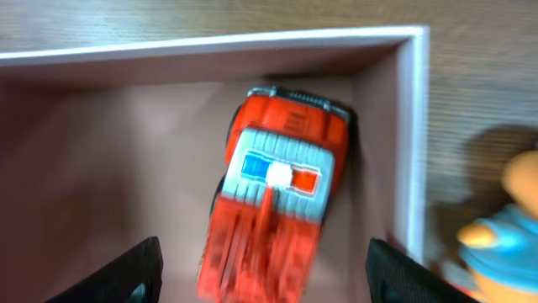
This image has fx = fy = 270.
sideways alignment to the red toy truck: 1 centimetre right
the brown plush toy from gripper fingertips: 13 centimetres
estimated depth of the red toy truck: 12 centimetres
